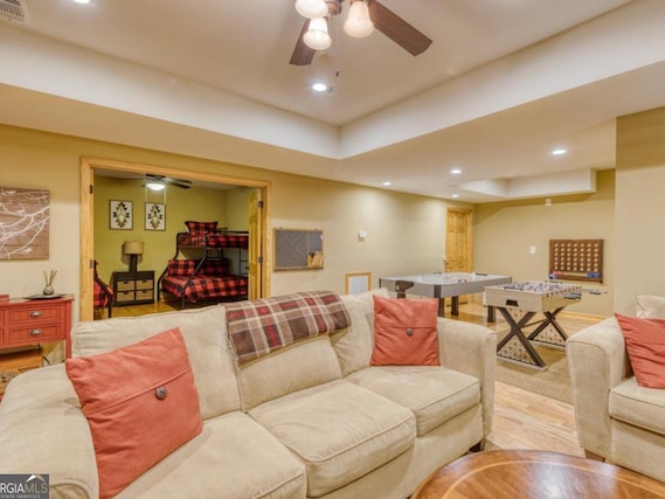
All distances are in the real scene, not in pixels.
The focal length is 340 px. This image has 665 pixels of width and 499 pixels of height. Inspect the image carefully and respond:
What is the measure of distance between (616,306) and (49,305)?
185 inches

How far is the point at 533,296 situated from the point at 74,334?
3.54m

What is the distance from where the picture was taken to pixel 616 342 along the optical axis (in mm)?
1906

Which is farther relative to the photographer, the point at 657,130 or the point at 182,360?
the point at 657,130

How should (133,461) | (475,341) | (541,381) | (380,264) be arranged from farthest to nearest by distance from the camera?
1. (380,264)
2. (541,381)
3. (475,341)
4. (133,461)

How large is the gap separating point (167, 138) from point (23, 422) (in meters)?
2.76

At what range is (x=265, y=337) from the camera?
1.81 m

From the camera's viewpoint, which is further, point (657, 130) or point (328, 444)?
point (657, 130)

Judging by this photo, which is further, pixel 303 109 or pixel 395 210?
pixel 395 210

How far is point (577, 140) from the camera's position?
363 centimetres

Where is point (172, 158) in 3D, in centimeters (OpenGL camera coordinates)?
(-180, 103, -393)

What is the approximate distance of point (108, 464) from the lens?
1.11 metres

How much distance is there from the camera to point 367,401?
5.45 ft

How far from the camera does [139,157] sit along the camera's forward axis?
373 cm

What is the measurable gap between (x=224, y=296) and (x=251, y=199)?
2.12 metres

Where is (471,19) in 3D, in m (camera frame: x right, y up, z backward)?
(0.85, 1.40, -2.03)

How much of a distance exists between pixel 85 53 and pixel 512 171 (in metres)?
5.17

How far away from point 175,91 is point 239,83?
1.67 feet

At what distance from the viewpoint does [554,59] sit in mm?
2172

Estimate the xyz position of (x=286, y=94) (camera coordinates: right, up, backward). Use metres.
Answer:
(-0.41, 1.42, -3.12)

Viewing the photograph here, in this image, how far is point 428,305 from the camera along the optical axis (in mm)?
2291

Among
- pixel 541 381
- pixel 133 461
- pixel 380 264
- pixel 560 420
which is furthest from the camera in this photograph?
pixel 380 264

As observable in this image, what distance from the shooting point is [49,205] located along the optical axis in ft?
10.6
